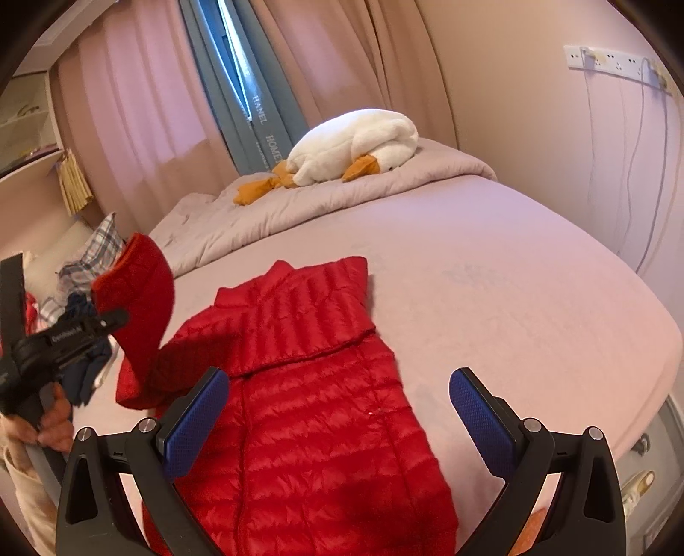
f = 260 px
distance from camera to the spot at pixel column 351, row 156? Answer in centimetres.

I'd say 78.2 centimetres.

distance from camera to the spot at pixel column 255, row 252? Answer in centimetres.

I'd say 73.1 centimetres.

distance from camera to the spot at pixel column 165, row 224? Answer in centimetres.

I'd say 116.6 centimetres.

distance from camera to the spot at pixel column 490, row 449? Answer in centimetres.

I'd say 6.9 centimetres.

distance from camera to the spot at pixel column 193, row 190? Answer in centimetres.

I'd say 132.4 centimetres.

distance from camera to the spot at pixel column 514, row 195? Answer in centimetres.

I'd say 55.4 centimetres.

